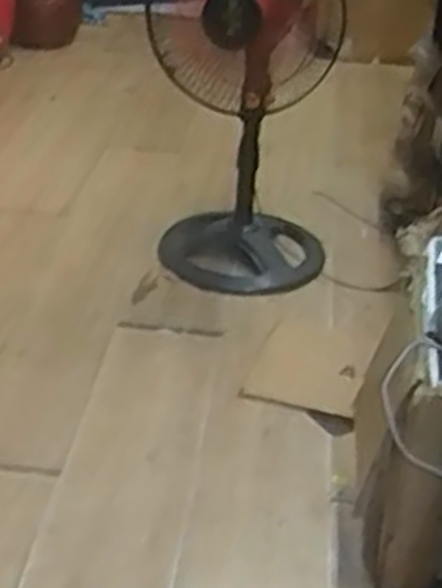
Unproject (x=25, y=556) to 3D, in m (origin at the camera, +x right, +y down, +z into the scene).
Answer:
(-0.257, 0.343, 1.311)

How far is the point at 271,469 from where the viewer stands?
4.819ft

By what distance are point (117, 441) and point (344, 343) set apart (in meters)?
0.429

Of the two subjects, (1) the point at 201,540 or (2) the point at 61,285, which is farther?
(2) the point at 61,285

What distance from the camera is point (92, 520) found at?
4.617 feet

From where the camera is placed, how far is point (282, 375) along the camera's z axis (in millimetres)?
1690

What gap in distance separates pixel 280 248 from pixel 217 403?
46.7 centimetres

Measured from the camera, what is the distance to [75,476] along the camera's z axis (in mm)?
1479

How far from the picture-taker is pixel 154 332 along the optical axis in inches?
67.47

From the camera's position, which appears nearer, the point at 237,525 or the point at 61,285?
the point at 237,525

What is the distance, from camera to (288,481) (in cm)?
144.5

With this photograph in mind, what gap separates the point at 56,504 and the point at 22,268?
67.9 centimetres

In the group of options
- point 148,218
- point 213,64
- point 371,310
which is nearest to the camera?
point 213,64

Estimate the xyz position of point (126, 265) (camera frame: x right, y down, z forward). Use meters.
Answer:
(-0.192, -0.059, 2.000)

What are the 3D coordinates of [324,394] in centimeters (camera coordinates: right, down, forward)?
(16.7, 16.2, 163.7)

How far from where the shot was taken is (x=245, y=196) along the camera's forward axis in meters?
1.880

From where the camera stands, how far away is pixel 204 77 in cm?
166.3

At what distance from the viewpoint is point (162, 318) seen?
1765mm

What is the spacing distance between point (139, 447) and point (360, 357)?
1.304 ft

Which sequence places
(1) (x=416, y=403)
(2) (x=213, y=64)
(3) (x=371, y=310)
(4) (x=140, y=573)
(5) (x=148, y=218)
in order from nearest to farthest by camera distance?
(1) (x=416, y=403)
(4) (x=140, y=573)
(2) (x=213, y=64)
(3) (x=371, y=310)
(5) (x=148, y=218)

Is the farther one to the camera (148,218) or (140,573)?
(148,218)

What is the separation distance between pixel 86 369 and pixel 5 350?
0.220m

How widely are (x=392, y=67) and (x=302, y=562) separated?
5.933ft
